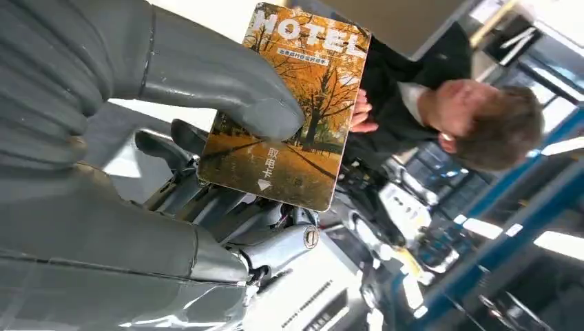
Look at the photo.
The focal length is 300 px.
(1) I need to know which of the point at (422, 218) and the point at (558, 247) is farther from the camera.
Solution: The point at (558, 247) is the farther one.
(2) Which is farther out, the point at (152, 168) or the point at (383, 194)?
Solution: The point at (383, 194), by depth.
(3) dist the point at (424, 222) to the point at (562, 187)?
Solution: Looks like 2.61 metres.
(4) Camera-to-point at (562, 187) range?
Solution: 3.32 metres, roughly.
